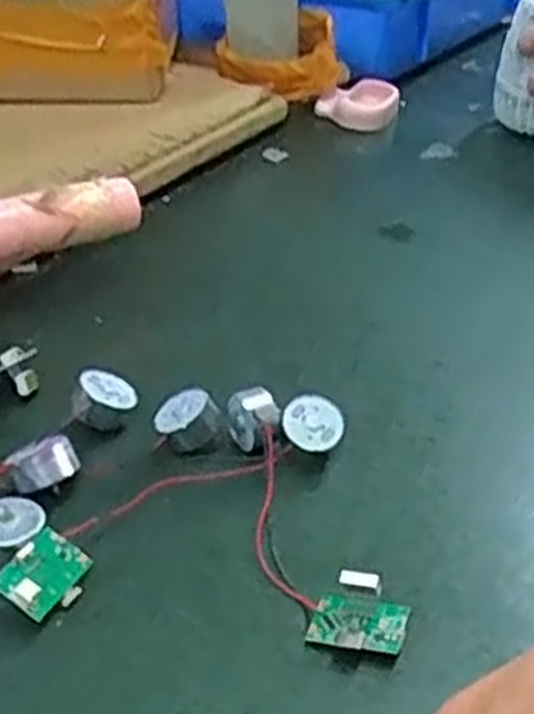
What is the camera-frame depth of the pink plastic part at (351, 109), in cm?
71.8
